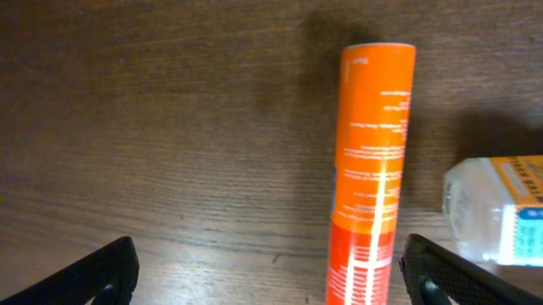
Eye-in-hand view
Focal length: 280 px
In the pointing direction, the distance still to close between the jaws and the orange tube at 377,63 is 0.037 m.
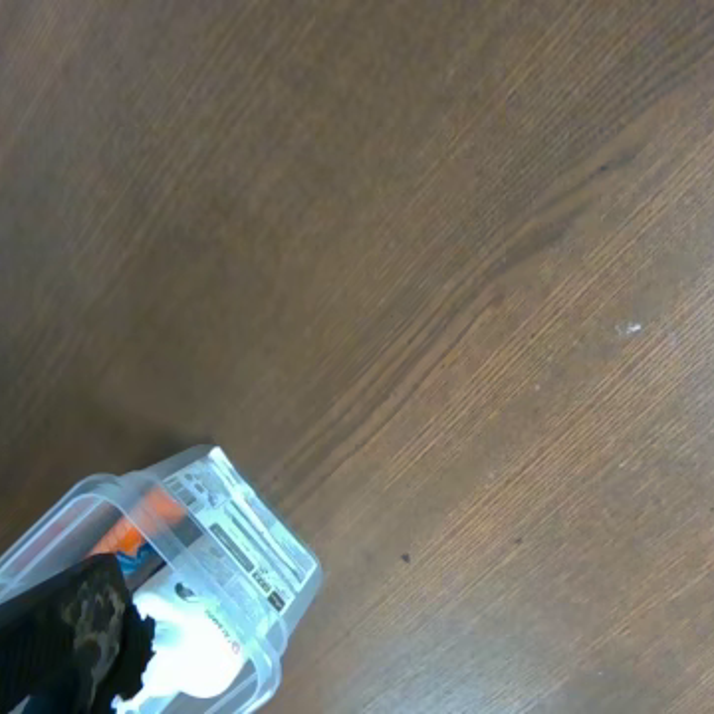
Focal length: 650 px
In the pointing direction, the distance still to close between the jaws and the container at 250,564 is 0.191 m.
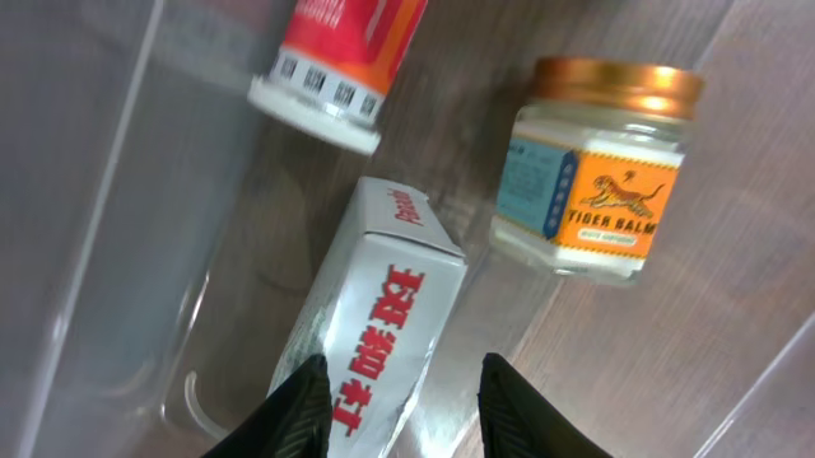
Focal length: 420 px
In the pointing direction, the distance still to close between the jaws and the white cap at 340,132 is 0.025 m.
